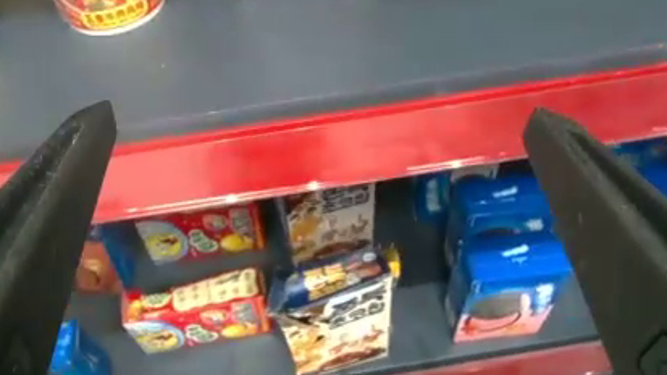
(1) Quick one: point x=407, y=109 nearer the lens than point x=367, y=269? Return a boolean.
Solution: true
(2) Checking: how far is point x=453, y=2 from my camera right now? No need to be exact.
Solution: 329 millimetres
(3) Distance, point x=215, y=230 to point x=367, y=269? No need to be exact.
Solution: 207 millimetres
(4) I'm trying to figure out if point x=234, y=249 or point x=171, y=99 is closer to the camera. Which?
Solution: point x=171, y=99
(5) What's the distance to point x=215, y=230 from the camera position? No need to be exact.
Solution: 616 millimetres
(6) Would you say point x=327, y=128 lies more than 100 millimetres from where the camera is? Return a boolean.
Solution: true
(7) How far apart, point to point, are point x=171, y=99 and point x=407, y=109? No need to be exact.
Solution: 124 millimetres
